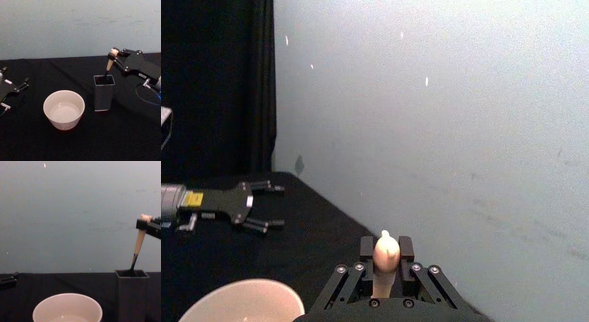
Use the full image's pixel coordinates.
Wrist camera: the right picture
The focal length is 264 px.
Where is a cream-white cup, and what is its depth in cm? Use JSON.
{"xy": [241, 300], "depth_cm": 33.8}
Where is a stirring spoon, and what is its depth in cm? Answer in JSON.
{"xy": [385, 255], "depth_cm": 14.6}
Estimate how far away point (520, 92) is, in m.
0.368
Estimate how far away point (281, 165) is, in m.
1.021
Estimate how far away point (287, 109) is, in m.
0.937
